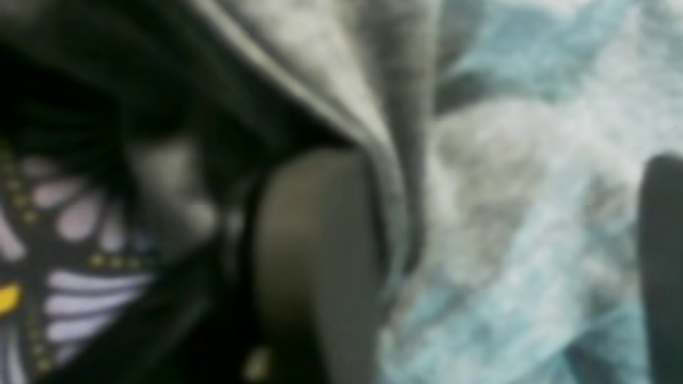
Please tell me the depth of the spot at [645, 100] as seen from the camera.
154 millimetres
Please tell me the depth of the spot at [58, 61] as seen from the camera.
132 millimetres
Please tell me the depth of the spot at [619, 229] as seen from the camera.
126 millimetres
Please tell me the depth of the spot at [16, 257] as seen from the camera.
129 millimetres
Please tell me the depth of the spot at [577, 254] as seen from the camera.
124 millimetres
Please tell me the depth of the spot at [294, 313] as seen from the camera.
85 millimetres
